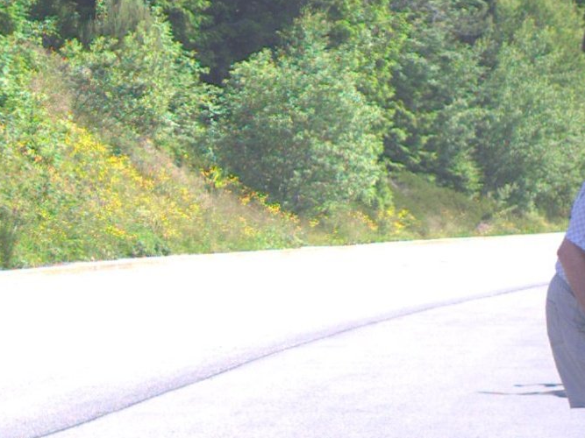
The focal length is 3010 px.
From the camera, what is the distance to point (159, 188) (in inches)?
2423

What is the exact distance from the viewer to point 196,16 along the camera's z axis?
77.1m

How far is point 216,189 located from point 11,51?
27.1 ft

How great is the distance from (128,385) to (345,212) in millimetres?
53243

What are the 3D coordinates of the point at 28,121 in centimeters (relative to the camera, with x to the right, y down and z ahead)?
(-510, -188, 5793)

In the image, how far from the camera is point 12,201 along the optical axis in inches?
2081

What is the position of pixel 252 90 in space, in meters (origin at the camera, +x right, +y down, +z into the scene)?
(-1.06, -3.37, 79.41)

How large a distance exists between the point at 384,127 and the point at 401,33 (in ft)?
21.9

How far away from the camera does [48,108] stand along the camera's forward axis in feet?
193

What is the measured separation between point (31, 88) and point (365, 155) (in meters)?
15.6

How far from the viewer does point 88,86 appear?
6569 centimetres

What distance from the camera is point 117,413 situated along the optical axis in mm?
17530

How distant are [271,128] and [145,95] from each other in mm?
8195

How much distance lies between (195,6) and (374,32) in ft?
15.9

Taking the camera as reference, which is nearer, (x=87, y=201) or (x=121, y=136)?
(x=87, y=201)

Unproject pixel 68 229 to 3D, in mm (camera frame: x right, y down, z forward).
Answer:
(-3987, 180, 53650)

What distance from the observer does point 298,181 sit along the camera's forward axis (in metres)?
74.9

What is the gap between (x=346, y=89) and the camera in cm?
7243

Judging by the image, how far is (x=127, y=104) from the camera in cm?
6622
